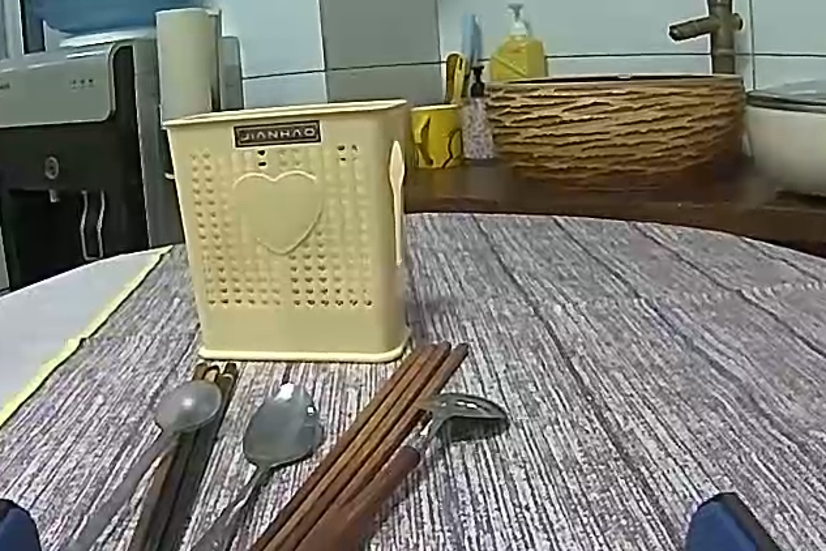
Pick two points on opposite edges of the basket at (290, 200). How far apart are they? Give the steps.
Actual span ≈ 13.3 cm
Edges: (185, 231), (399, 231)
Apparent span = 399 − 185 = 214 px
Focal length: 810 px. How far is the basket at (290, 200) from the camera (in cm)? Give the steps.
Depth = focal length × actual span ÷ apparent span = 810 × 13.3 ÷ 214 = 50.3 cm
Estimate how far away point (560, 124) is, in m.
0.99
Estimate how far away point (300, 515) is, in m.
0.32
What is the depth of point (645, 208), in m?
0.92
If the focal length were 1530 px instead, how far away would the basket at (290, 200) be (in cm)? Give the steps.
Depth = focal length × actual span ÷ apparent span = 1530 × 13.3 ÷ 214 = 95.1 cm
